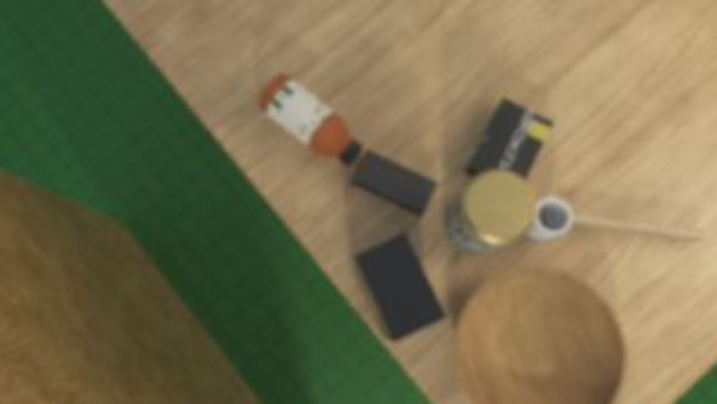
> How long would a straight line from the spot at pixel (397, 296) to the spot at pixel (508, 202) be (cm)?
approx. 14.8 centimeters
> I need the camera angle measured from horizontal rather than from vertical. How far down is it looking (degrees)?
approx. 79 degrees
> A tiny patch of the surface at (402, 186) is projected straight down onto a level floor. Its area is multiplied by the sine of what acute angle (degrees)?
approx. 89 degrees
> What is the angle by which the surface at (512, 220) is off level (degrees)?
approx. 1 degree
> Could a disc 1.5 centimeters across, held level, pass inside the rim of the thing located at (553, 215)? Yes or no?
yes
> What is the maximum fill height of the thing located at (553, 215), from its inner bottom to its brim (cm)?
approx. 6.7 centimeters
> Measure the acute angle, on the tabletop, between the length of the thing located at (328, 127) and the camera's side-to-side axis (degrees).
approx. 39 degrees
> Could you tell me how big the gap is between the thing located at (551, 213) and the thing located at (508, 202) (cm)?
approx. 0.9 centimeters
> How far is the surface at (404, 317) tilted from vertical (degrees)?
approx. 90 degrees
